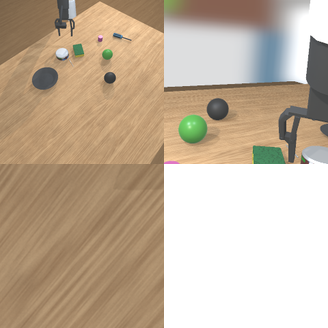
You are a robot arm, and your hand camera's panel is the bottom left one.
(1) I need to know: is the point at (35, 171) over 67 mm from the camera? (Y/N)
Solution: Y
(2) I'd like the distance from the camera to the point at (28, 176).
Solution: 158 mm
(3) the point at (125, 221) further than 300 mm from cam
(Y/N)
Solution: N
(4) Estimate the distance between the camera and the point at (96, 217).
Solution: 161 mm
